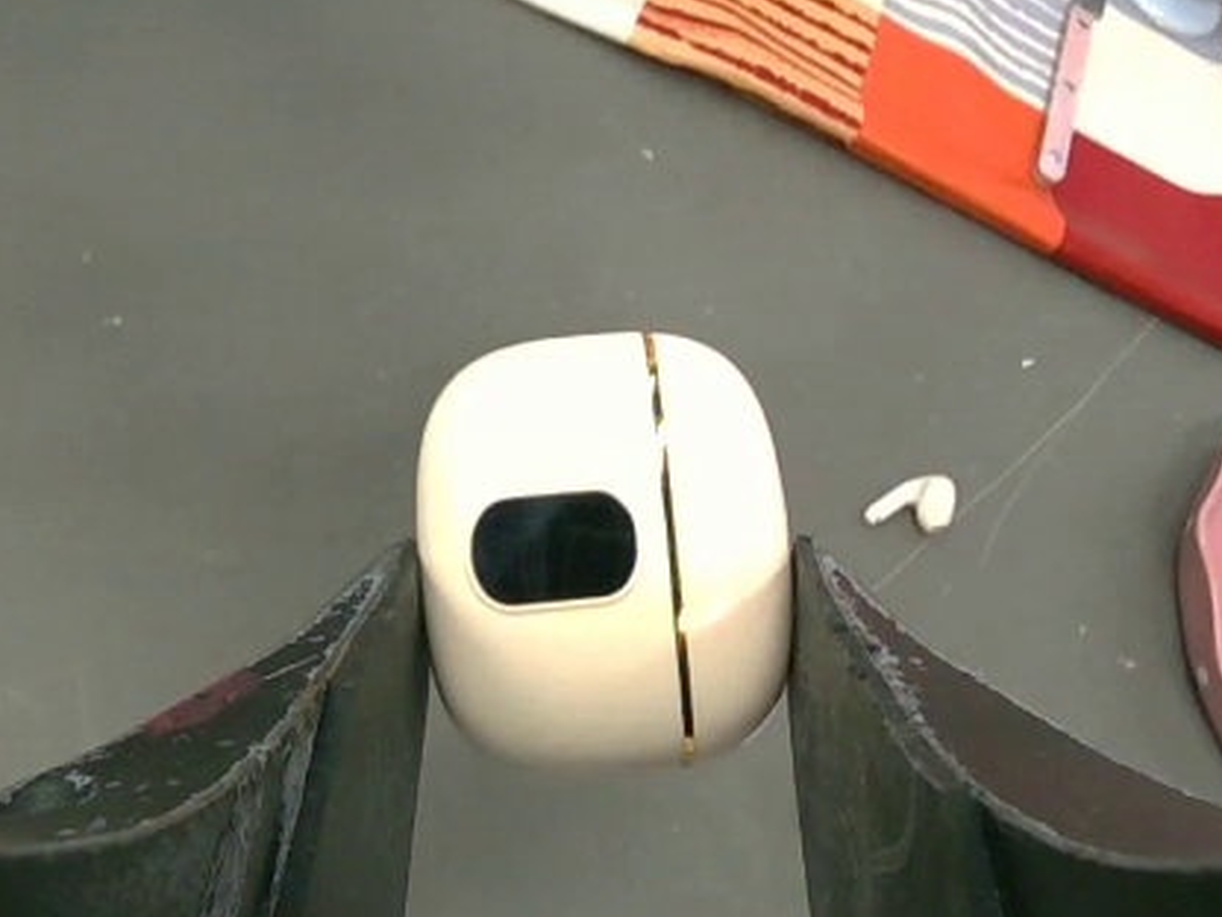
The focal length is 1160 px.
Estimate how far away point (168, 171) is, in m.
0.334
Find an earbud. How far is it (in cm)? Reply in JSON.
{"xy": [929, 495], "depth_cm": 37.1}
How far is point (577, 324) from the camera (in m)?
0.362
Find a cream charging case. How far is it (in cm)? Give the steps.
Position in the image: (603, 524)
Endpoints: (598, 336), (609, 762)
Size in the image = √((609 - 598)² + (762 - 336)²) = 426 px
Actual size ≈ 5.1 cm
Distance from the camera = focal length · actual size / size in the image = 1160 · 5.1 / 426 = 13.9 cm
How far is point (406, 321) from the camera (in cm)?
34.1
